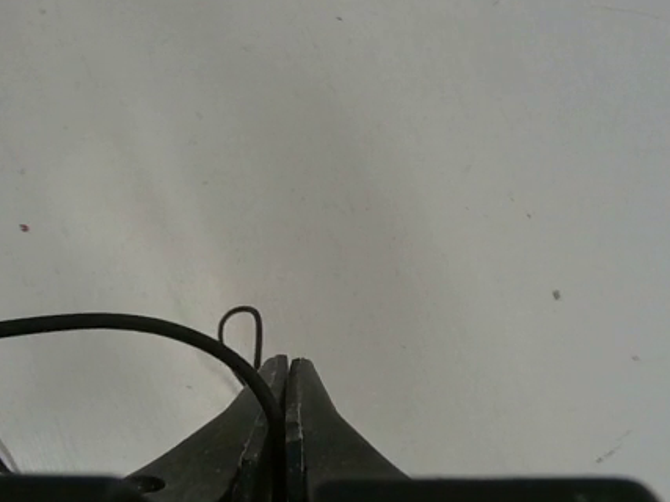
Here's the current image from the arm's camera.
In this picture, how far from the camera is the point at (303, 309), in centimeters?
36.5
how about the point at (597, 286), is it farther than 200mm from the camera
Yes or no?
Yes
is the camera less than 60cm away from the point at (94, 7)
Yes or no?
Yes
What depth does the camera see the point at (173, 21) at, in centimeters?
37.4
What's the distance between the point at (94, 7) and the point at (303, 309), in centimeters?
21.4
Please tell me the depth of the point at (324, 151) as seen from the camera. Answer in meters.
0.386
